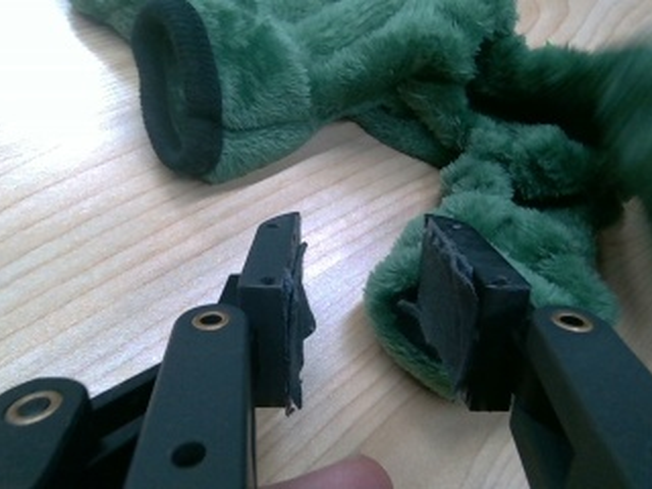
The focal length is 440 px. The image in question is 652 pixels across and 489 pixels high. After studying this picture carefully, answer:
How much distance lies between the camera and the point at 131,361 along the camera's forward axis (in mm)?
102

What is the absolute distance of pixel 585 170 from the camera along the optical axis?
153 millimetres

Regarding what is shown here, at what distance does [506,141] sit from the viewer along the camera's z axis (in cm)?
15.4

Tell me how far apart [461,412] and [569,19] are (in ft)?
0.950

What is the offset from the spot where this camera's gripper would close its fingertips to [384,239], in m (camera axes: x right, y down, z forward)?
(0.011, -0.009, 0.030)

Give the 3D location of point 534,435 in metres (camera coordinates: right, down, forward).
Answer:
(0.030, 0.028, 0.064)

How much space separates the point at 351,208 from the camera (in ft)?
0.484

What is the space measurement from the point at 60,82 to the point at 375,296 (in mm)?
129

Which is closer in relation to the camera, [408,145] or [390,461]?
[390,461]

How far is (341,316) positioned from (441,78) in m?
0.103

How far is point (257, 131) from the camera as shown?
14.3 cm

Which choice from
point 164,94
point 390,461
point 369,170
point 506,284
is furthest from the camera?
point 369,170

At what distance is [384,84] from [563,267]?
94 millimetres

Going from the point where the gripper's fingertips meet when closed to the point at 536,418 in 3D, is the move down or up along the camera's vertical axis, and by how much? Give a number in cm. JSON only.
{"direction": "down", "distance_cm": 1.8}

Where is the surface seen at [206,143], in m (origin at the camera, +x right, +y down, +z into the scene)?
(-0.035, -0.029, 0.128)

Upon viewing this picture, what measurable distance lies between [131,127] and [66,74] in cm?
3.3

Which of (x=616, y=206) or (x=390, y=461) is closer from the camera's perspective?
(x=390, y=461)

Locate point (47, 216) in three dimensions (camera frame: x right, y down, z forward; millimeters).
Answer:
(-75, -7, 118)

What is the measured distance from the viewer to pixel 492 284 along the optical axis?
0.071 m

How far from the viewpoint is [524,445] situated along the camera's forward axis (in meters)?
0.066

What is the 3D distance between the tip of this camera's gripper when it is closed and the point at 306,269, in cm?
2.0

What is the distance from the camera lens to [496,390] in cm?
7.5

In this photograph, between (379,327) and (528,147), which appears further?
(528,147)

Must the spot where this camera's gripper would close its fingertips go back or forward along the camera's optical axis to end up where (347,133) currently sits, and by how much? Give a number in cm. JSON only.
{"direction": "forward", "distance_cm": 5.5}

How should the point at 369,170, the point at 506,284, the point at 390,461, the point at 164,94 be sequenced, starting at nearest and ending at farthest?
the point at 506,284 → the point at 390,461 → the point at 164,94 → the point at 369,170

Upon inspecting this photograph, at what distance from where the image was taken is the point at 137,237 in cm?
12.1
